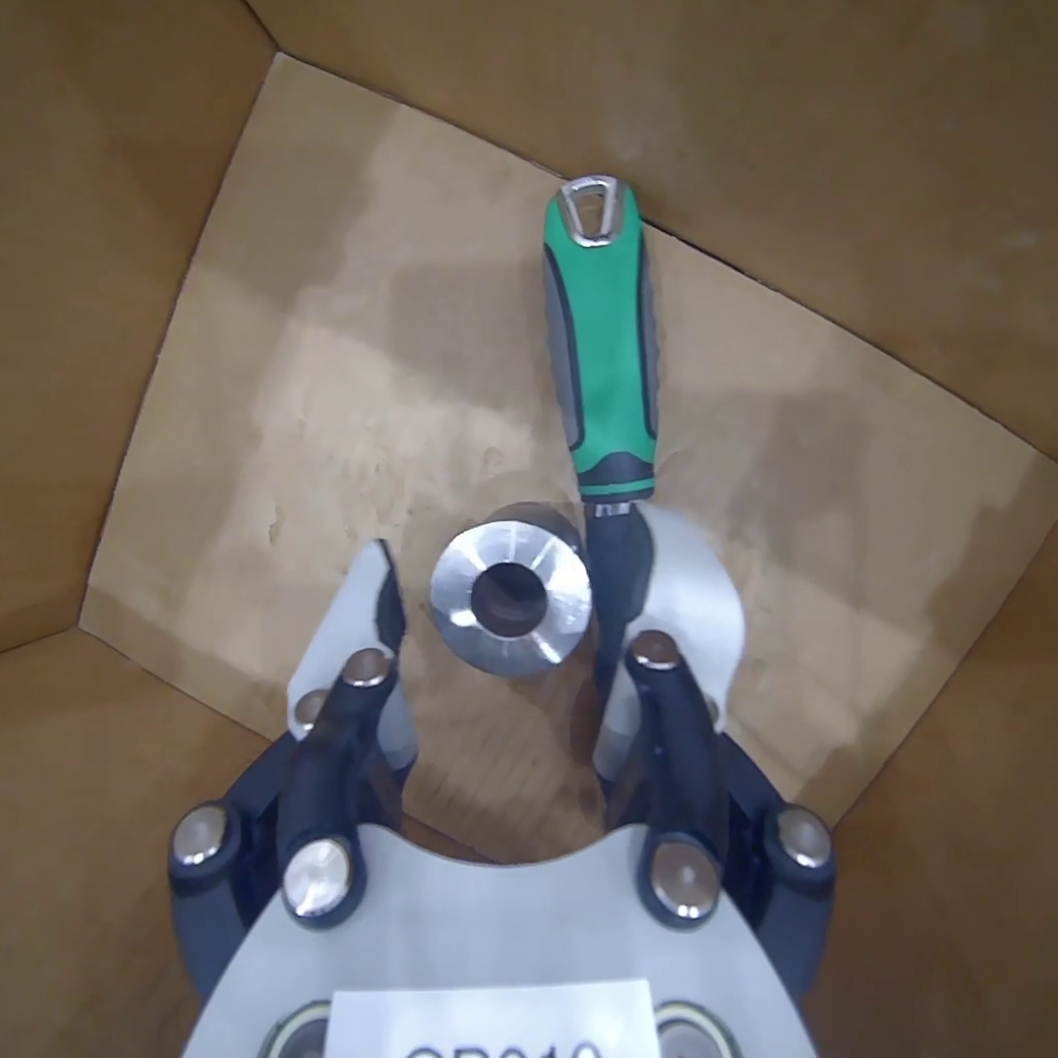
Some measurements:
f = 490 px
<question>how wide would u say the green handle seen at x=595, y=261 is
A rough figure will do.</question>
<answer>roughly 3 centimeters</answer>
